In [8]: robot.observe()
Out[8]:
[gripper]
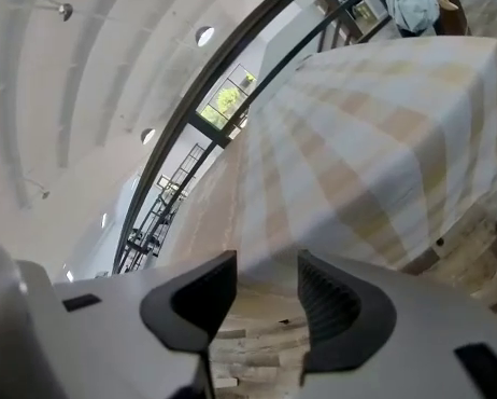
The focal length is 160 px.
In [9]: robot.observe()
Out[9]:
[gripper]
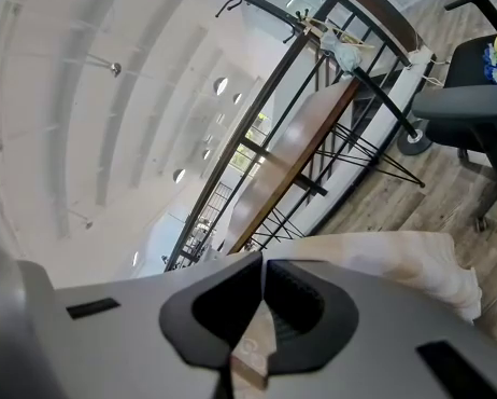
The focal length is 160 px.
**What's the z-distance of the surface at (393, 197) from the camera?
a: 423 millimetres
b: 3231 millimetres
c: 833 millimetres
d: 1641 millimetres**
c: 833 millimetres

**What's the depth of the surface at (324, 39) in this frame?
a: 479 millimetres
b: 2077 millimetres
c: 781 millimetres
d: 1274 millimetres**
a: 479 millimetres

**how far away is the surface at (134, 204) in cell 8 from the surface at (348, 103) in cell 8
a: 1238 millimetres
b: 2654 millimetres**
a: 1238 millimetres

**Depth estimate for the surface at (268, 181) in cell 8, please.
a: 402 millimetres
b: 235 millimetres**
b: 235 millimetres

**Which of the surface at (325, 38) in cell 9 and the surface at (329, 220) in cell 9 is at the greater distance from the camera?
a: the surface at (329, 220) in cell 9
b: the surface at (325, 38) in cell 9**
a: the surface at (329, 220) in cell 9

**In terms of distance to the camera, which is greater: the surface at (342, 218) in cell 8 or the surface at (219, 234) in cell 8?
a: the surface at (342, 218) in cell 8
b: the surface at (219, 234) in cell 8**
b: the surface at (219, 234) in cell 8

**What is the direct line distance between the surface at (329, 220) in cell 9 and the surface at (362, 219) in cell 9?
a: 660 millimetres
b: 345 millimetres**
b: 345 millimetres

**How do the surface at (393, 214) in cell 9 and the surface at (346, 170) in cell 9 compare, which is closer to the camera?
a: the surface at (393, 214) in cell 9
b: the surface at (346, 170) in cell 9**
a: the surface at (393, 214) in cell 9

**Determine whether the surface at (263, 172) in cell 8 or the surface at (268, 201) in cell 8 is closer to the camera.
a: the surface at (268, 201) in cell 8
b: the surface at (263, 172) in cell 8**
a: the surface at (268, 201) in cell 8

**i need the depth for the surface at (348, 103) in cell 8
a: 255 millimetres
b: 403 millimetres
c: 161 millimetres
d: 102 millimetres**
c: 161 millimetres

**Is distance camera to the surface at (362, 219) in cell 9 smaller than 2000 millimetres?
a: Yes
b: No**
a: Yes

